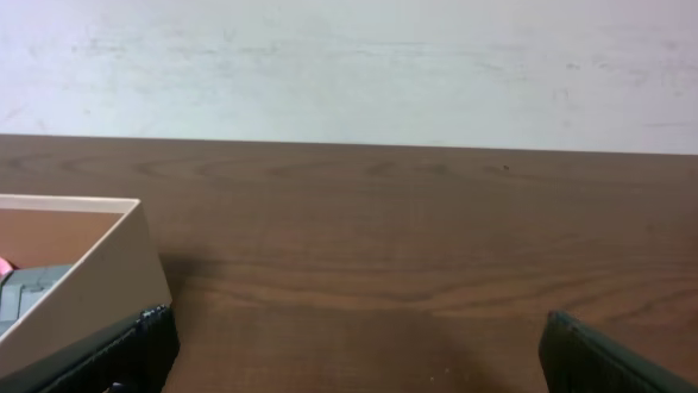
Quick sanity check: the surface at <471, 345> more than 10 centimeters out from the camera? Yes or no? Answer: Yes.
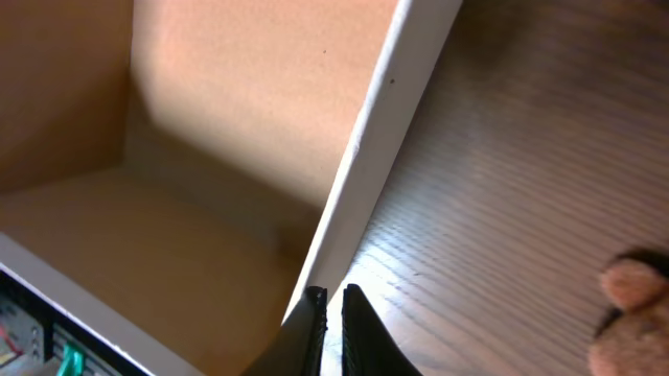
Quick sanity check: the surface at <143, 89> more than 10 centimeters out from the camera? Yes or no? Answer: Yes.
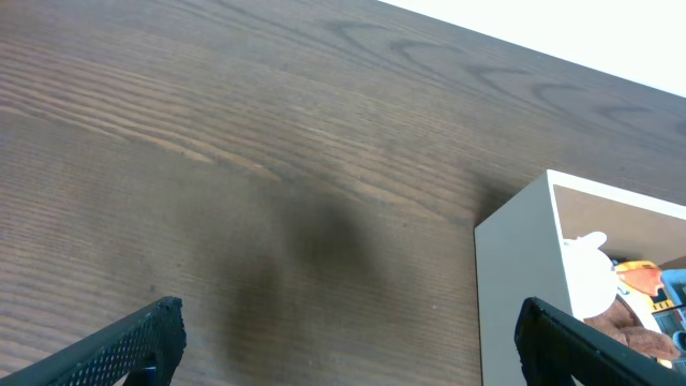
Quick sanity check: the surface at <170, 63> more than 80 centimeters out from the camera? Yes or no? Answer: No.
